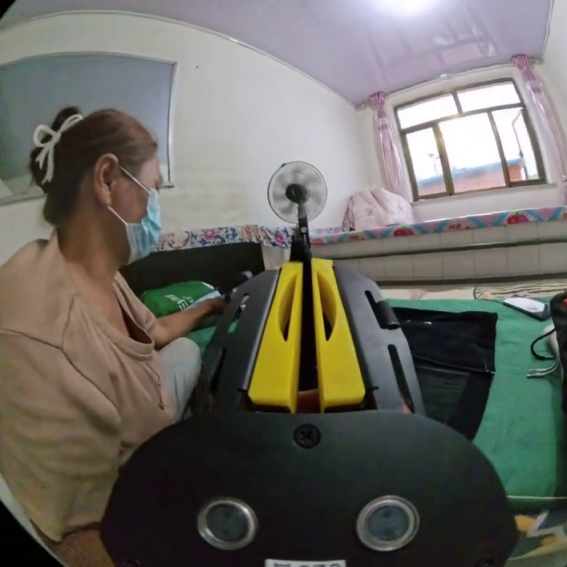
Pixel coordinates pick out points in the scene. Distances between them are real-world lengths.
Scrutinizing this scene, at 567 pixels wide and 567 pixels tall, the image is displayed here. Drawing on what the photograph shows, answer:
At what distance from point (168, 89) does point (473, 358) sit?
2.549 m

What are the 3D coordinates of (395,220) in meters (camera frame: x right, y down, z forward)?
(1.422, -0.790, 2.562)

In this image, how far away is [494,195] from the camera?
2.185 metres

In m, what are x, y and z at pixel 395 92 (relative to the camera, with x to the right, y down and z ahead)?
(1.926, -3.443, 2.806)

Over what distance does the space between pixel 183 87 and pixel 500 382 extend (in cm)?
268.8

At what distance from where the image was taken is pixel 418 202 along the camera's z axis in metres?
3.072

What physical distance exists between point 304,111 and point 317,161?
758 millimetres

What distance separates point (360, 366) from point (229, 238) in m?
1.809

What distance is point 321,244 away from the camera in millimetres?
2143

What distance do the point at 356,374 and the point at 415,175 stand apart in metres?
4.160

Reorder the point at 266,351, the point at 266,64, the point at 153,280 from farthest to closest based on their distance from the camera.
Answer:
1. the point at 266,64
2. the point at 153,280
3. the point at 266,351

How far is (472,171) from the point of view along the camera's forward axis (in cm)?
240.4

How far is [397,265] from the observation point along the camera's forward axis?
1630mm

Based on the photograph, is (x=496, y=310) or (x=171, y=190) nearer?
(x=496, y=310)

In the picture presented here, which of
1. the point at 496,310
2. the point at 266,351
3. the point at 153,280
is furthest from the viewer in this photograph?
the point at 153,280

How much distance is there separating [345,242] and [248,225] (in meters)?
0.868

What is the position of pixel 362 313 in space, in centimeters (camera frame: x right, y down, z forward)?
(3.0, 1.2, 8.2)

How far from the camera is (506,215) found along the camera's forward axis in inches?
36.60

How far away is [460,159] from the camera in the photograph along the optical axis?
2486mm

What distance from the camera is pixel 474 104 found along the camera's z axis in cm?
199.3

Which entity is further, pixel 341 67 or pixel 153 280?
pixel 341 67

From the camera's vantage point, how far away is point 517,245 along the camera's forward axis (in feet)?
3.008

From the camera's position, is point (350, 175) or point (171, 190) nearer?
point (171, 190)
